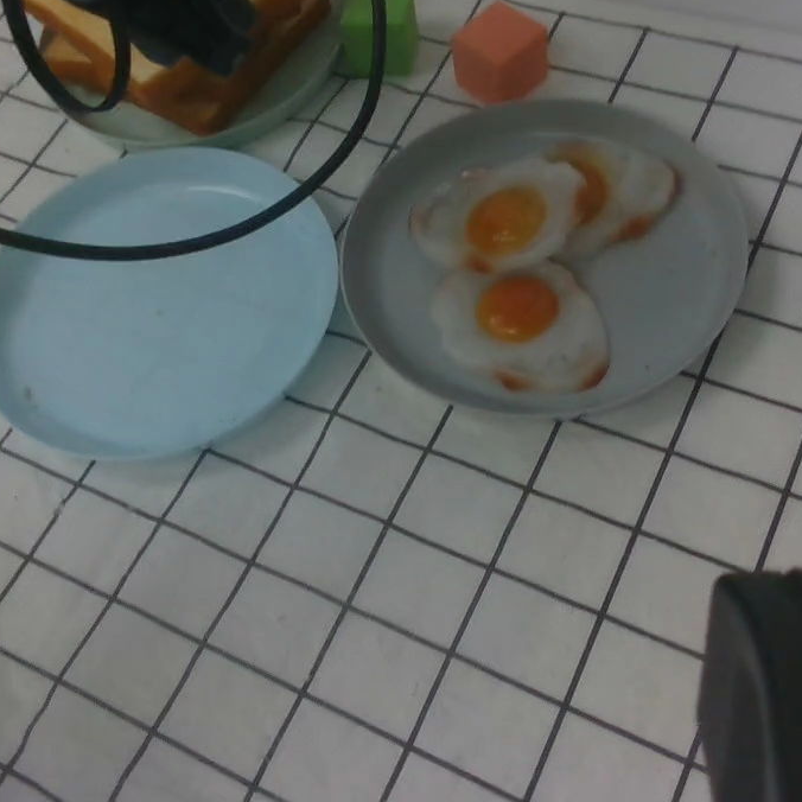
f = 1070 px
Select the object that is smaller in real life: the grey plate seen at (660, 281) or the pink cube seen at (502, 40).
=> The pink cube
If the pink cube seen at (502, 40) stays put, which way does the grey plate seen at (660, 281) go to reach it, right or left?
=> Left
Hey, how would you shift the light blue plate seen at (138, 355) so it ends up where the grey plate seen at (660, 281) is? Use the camera's left/right, up/down and forward/back.
=> 250 mm right, then 33 mm up, then 35 mm back
To place the grey plate seen at (660, 281) at the pink cube seen at (502, 40), would a person move it down or up in the picture?
=> Up
